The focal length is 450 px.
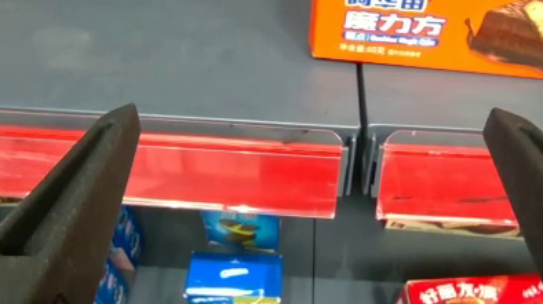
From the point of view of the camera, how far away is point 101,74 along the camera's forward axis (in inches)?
9.71

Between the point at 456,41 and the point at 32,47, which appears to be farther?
the point at 32,47

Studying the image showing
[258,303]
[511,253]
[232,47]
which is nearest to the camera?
[232,47]

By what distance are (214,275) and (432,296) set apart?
230 millimetres

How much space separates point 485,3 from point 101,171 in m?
0.19

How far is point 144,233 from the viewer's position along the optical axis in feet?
2.07

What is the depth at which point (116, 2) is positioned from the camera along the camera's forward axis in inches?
11.38

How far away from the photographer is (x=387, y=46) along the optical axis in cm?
23.2

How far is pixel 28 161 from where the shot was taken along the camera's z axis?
0.23 metres

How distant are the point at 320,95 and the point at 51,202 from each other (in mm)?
165

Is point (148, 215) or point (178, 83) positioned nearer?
point (178, 83)

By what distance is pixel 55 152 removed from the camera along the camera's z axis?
22.9cm

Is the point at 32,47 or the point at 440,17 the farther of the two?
the point at 32,47

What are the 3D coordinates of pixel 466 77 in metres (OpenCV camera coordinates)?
(0.105, -0.040, 0.238)

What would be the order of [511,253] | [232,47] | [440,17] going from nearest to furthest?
[440,17] < [232,47] < [511,253]

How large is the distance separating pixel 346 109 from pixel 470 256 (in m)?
0.48

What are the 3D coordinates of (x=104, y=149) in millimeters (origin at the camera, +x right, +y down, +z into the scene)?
(-37, -1, 101)

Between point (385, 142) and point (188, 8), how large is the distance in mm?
154

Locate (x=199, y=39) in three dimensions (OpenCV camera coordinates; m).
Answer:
(-0.042, -0.067, 0.264)

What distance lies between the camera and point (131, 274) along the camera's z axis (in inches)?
23.26

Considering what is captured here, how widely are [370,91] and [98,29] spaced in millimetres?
166

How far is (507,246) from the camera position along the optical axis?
2.023 ft

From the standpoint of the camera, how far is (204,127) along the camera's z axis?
0.23 metres
